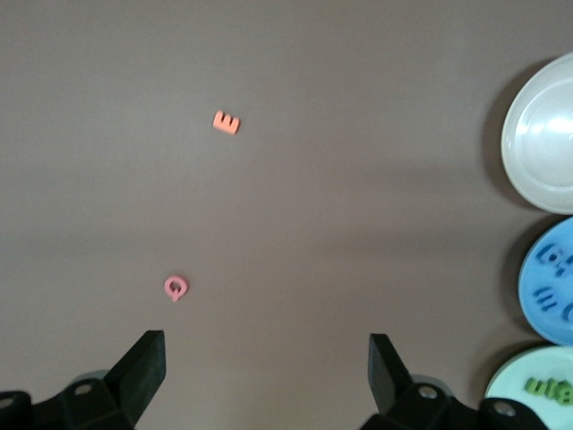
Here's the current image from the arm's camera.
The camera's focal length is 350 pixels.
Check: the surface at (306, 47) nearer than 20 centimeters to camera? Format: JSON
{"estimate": false}
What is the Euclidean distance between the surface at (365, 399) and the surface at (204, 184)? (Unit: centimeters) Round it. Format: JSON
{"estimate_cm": 42}
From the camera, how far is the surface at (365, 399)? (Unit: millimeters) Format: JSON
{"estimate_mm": 548}
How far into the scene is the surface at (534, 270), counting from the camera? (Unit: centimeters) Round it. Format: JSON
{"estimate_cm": 49}
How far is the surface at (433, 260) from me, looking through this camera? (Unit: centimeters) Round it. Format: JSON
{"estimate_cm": 50}
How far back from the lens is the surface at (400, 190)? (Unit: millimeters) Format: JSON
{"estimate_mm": 478}
